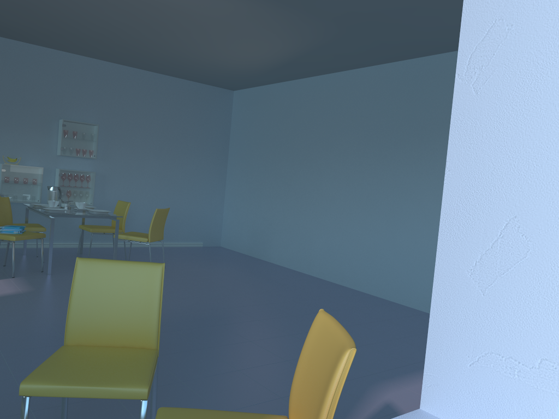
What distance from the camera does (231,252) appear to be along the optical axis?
7.28 meters

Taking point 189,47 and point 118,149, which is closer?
point 189,47

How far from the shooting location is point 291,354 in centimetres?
305

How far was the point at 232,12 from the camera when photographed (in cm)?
415

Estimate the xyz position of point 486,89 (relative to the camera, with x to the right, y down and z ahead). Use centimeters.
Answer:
(31, -18, 72)

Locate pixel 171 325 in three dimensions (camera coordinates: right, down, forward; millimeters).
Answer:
(-769, 823, 3435)

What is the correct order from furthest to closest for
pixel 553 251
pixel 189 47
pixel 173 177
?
pixel 173 177
pixel 189 47
pixel 553 251

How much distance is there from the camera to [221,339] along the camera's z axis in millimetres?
3226

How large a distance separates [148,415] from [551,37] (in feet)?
6.82

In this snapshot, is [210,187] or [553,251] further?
[210,187]

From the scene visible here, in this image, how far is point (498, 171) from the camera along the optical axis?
70 centimetres

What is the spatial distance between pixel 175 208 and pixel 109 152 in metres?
1.27

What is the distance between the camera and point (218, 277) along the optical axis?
5265 millimetres

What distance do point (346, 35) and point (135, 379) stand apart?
12.4ft

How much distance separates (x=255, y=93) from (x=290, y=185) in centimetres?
174

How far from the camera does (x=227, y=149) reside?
7736 millimetres

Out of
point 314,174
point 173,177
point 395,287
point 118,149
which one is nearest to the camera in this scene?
point 395,287

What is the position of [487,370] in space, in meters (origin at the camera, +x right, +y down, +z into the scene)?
(0.30, 0.23, 0.70)

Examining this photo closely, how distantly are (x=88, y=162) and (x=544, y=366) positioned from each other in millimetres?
6522

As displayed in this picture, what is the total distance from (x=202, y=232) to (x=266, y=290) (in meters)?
2.98

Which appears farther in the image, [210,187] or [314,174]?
[210,187]

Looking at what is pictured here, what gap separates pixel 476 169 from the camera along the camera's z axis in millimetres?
725

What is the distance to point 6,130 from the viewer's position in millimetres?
5802
